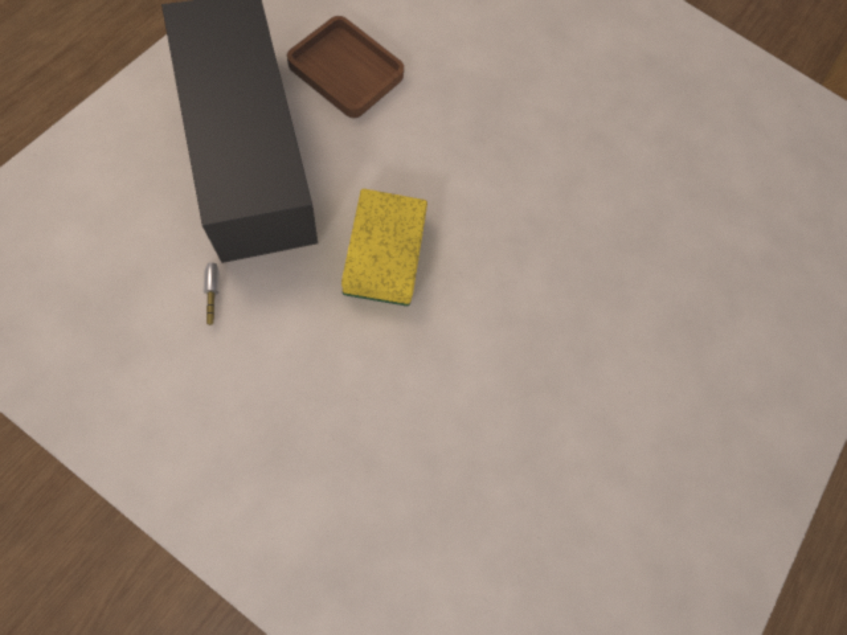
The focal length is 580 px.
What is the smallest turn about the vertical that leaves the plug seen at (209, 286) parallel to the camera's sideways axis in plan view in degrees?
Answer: 85
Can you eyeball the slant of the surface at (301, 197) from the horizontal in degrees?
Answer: 0
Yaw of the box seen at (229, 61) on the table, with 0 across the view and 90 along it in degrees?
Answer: 74
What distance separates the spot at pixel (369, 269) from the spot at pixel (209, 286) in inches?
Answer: 6
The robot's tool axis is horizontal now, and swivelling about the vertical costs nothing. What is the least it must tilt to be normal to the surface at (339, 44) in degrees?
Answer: 90
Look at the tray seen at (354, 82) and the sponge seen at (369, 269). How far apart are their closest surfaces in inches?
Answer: 4
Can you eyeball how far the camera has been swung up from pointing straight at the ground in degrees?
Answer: 20
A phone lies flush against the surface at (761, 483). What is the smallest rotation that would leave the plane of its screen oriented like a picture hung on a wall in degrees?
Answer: 90
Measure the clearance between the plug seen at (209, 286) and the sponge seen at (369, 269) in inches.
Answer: 4
